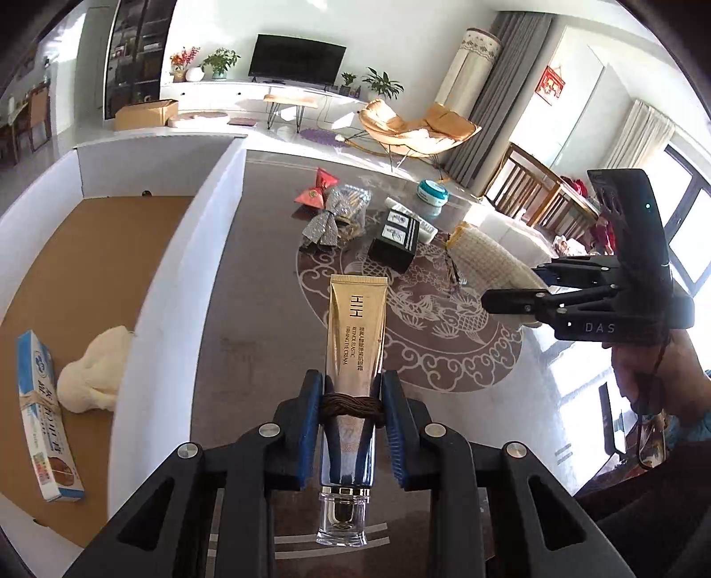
camera distance the spot at [269, 81] minus the spot at [370, 209]	1.527 m
depth of the spot at [537, 346]	0.371 m
viewer distance to the spot at [515, 162]	1.917 m
the spot at [268, 331] z-depth	0.253 m
